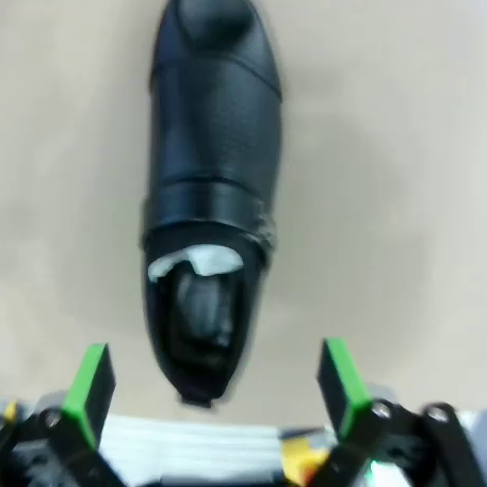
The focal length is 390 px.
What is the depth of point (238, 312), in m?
0.218
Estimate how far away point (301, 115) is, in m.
0.258
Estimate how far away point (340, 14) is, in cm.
23.1
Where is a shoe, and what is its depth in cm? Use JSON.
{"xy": [214, 84], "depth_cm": 20.8}
